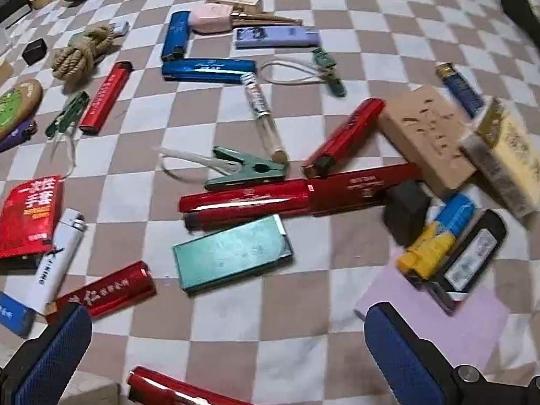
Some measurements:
Q1. Seen from the camera, which is farther off, the green clip or the pink sheet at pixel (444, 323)?
A1. Of the green clip and the pink sheet, the more remote from the camera is the green clip.

Q2. Can you estimate how wide the teal tin actually is?
A2. The true width of the teal tin is 3.0 cm.

Q3. How long is the teal tin, measured along its longest visible side?
A3. Physically, the teal tin is about 6.8 cm in length.

Q4. how far away is the teal tin at pixel (233, 252) from the green clip at pixel (245, 168)
A4. The green clip and the teal tin sit about 5.6 cm from each other.

Q5. Camera-wise, the teal tin or the red harmonica-like case, which is closer?
A5. Between the teal tin and the red harmonica-like case, the one that comes first in depth is the red harmonica-like case.

